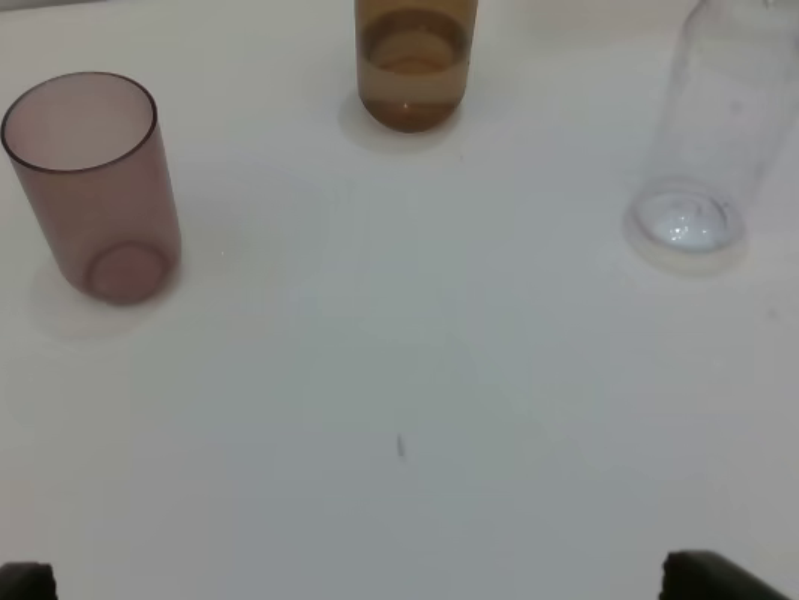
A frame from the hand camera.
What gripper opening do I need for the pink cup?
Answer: Approximately 6.0 cm
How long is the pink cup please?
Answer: Approximately 10.7 cm
